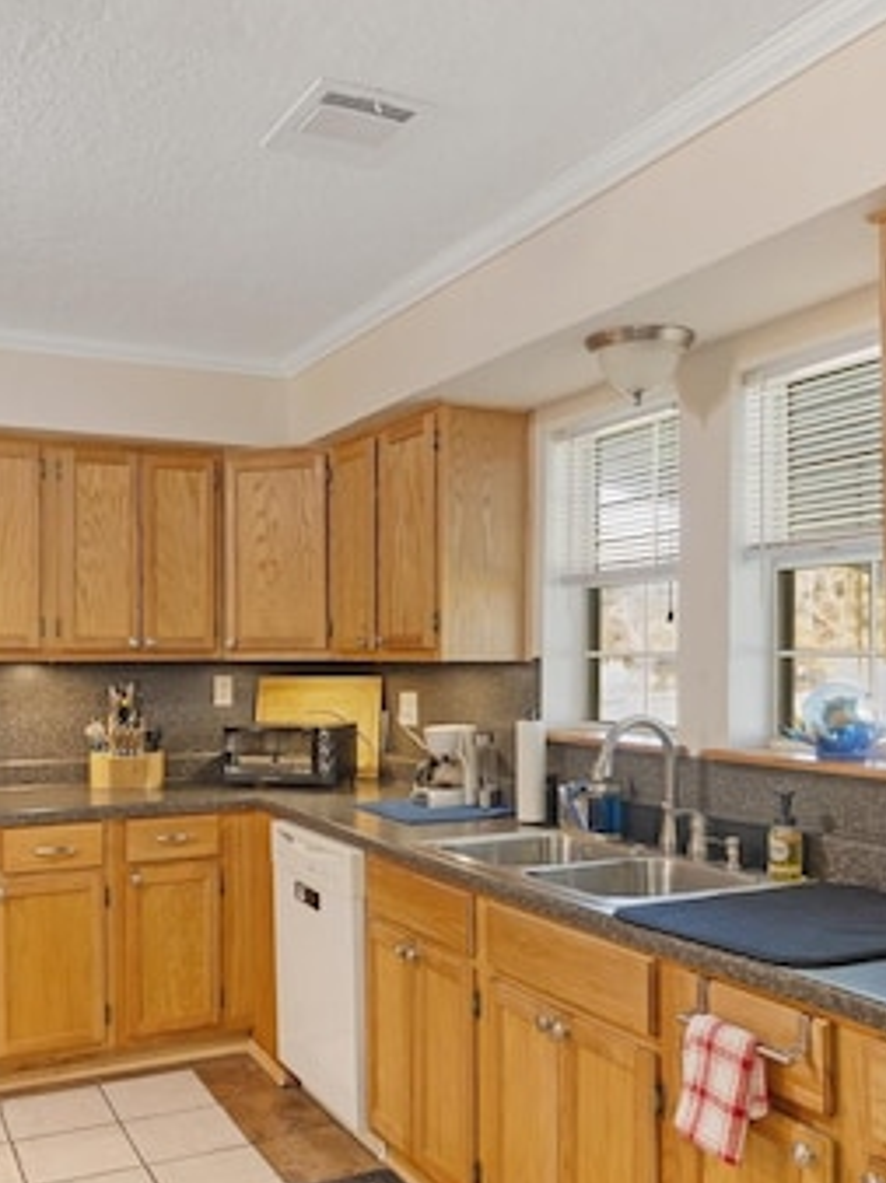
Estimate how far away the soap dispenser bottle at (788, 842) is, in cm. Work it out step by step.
Edge pixels: (786, 790), (785, 882)
Actual span ≈ 20.4 cm
Span in pixels = √((786 − 785)² + (882 − 790)²) = 92 px
Focal length ≈ 1170 px
Depth = focal length × actual span ÷ span in pixels = 1170 × 20.4 ÷ 92 = 259.4 cm
